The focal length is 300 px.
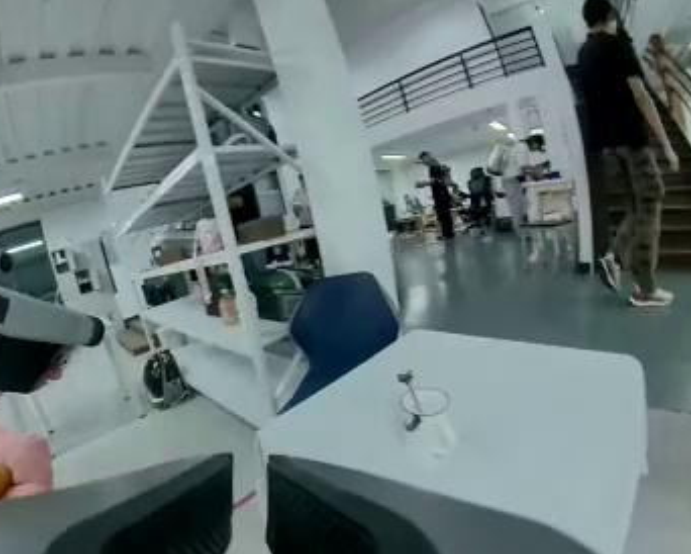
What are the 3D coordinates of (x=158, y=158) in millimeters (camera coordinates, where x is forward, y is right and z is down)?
(2090, -1440, -1006)

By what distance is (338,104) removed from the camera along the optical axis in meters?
1.347

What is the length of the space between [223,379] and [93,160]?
4012 millimetres

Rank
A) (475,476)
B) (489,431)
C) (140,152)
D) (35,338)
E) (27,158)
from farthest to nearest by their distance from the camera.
(27,158)
(140,152)
(489,431)
(475,476)
(35,338)

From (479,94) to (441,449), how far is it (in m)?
7.352

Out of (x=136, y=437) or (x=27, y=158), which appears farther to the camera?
(x=27, y=158)

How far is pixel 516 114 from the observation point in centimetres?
572.2

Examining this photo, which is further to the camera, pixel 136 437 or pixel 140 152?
pixel 140 152

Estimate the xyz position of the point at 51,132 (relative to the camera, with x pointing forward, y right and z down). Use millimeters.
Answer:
(2302, -3165, -1814)

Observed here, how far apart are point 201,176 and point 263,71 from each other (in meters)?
0.657

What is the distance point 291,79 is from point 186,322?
161.4cm

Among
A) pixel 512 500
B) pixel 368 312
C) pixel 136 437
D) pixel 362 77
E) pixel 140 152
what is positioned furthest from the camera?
pixel 362 77

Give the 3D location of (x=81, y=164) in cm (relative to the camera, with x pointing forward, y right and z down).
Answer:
(329.0, -369.1, -180.4)

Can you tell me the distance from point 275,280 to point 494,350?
3.498 feet

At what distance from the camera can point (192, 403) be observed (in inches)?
77.63

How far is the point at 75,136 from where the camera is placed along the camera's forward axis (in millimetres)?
2663

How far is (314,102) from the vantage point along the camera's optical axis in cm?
132.2

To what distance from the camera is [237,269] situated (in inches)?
46.21

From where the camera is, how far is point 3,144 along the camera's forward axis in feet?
6.268

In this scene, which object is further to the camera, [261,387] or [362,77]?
[362,77]

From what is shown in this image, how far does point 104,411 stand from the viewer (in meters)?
1.880

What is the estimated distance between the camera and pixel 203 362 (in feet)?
7.526

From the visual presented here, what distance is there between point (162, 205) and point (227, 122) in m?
0.835
